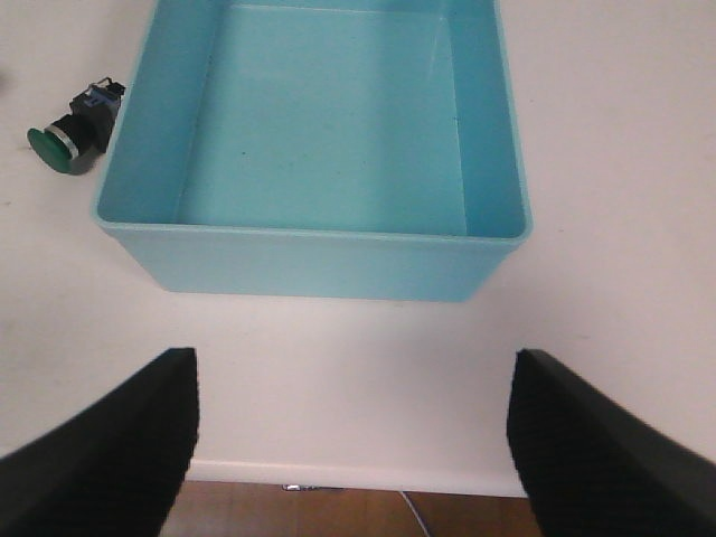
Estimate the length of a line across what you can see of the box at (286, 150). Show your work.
Actual span ≈ 23.5 cm
Endpoints: (110, 150), (518, 150)
Span in the image = 518 - 110 = 408 px
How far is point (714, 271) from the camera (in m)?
0.415
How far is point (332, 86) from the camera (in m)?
0.476
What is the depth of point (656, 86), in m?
0.500
